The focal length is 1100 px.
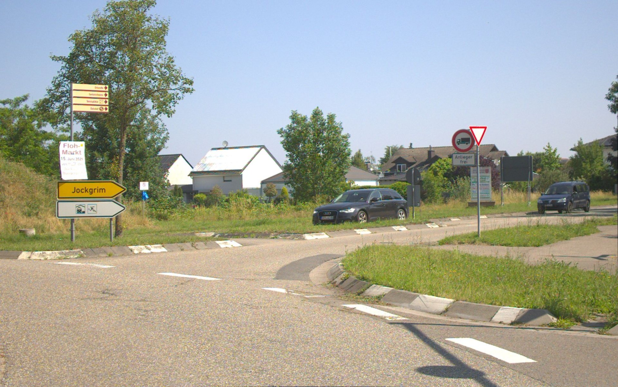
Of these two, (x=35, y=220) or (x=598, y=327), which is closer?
(x=598, y=327)

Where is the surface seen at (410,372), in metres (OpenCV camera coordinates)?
(0.83, 1.44, 8.82)

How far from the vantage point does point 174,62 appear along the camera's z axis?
2533cm

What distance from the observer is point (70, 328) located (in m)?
11.3

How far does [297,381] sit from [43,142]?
5590cm

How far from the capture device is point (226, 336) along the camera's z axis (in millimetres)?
10883

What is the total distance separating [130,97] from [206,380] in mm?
17315

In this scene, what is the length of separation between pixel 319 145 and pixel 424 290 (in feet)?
156

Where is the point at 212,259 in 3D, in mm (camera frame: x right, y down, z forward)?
(-1848, 1342, 21500)

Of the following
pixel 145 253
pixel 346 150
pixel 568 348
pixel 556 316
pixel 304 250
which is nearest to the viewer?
pixel 568 348

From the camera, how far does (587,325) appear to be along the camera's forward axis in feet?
38.8

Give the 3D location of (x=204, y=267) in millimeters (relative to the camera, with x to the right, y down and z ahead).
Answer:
(-1830, 1377, 19676)

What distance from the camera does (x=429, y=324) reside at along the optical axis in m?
11.8

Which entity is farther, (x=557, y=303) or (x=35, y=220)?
(x=35, y=220)

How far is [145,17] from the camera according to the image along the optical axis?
24.8 meters

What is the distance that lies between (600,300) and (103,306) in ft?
19.5

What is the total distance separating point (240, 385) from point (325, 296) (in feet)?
21.5

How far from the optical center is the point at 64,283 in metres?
16.1

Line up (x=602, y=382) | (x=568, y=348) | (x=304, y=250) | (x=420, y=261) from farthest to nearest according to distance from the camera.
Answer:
(x=304, y=250)
(x=420, y=261)
(x=568, y=348)
(x=602, y=382)

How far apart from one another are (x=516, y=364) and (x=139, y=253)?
1458 centimetres

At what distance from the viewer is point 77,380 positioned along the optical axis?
846 centimetres

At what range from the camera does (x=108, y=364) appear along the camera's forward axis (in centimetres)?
929

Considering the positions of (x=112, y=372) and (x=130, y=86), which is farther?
(x=130, y=86)
